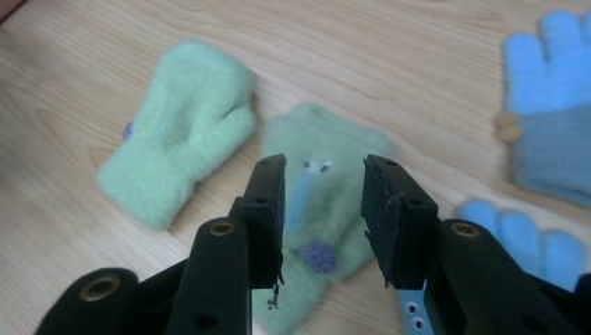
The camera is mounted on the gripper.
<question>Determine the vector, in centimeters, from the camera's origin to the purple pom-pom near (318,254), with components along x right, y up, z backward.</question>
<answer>(1.1, -4.1, -14.2)</answer>
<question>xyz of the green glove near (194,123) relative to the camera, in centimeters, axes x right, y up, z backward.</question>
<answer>(-5.8, 2.6, -17.7)</answer>
